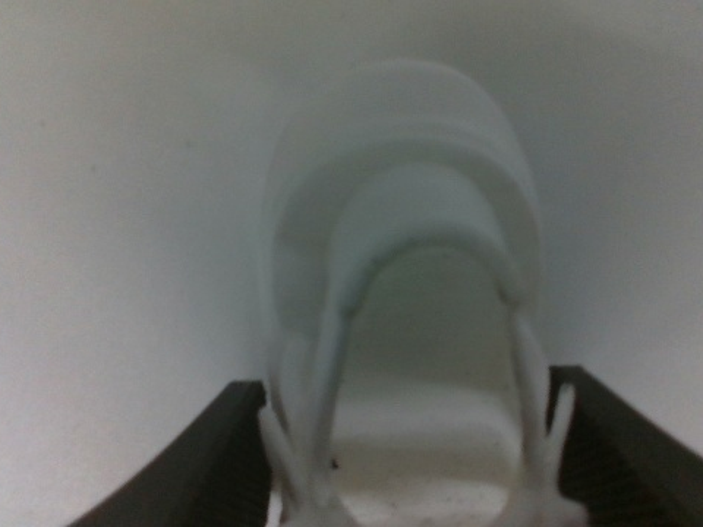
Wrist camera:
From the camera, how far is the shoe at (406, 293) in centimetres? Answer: 11.0 cm
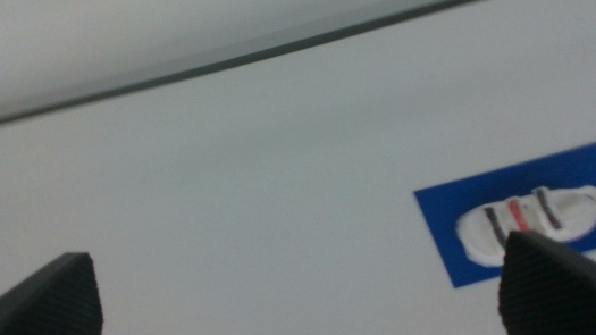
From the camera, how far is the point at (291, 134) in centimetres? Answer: 57.6 cm
